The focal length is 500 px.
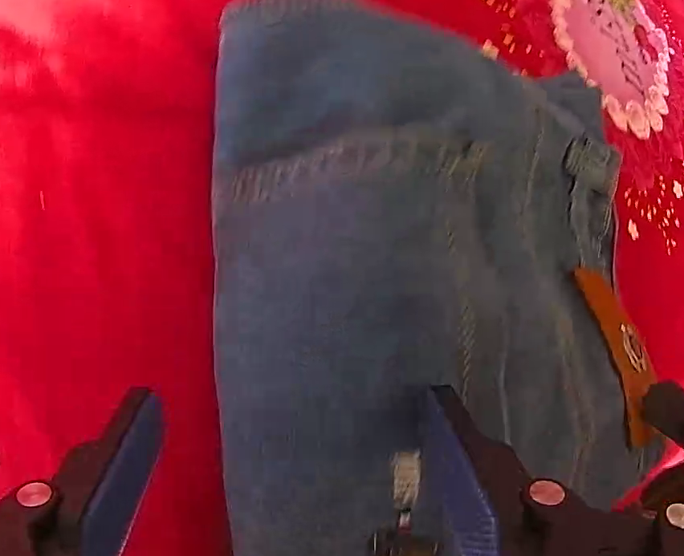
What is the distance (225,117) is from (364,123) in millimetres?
44

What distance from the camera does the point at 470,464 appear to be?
0.09m

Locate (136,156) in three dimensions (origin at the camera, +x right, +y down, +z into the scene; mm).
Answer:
(-70, -42, 156)

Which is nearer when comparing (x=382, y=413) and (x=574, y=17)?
(x=382, y=413)

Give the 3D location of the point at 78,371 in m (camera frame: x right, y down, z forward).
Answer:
(-0.082, 0.030, 0.138)

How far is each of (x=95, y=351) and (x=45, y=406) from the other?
0.083 feet

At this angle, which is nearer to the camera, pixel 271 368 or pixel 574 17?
pixel 271 368

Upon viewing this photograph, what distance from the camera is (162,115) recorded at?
0.16 m

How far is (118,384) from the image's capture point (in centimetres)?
14.3

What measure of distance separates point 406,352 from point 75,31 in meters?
0.17

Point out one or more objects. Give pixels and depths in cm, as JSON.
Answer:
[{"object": "folded pants", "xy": [396, 320], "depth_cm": 13.6}, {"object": "small frayed tear", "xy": [405, 533], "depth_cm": 12.9}, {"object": "plush red floral blanket", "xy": [35, 184], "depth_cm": 13.9}]

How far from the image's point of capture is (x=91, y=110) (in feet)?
0.49

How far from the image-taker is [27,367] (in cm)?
13.0

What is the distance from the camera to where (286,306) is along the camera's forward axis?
0.453ft

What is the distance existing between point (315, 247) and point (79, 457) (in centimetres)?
8.4

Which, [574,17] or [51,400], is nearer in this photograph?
[51,400]

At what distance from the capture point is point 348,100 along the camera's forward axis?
0.478ft

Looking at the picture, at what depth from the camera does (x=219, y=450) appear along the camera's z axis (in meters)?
0.15
